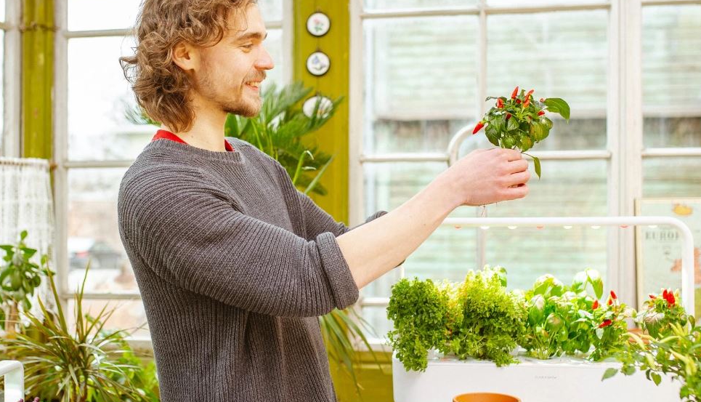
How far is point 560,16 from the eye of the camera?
305 cm

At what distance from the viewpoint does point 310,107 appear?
310 centimetres

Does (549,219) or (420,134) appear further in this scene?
(420,134)

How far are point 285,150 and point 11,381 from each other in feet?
5.19

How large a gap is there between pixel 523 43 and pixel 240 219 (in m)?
2.37

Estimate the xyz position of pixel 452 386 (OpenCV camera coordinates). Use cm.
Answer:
(21, 38, 142)

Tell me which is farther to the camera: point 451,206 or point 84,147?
point 84,147

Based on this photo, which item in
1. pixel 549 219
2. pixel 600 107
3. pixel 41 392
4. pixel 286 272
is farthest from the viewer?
pixel 600 107

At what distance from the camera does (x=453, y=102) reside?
123 inches

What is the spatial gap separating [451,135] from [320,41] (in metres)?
0.72

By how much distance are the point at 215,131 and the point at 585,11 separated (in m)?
2.29

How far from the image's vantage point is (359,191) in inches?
125

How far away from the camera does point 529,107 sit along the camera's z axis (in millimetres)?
1137

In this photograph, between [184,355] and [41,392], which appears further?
[41,392]

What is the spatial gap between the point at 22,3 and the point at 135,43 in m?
2.53

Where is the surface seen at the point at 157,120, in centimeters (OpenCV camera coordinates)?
(-34, -14, 125)

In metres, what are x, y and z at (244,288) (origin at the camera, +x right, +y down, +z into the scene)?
(-0.15, 0.12, 0.97)

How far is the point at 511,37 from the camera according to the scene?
309 cm

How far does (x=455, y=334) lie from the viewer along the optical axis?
1439mm

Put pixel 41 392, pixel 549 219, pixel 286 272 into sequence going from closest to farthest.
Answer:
1. pixel 286 272
2. pixel 549 219
3. pixel 41 392

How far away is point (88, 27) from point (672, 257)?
2.90m

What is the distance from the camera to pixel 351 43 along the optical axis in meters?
3.16

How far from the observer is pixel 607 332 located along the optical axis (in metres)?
1.40
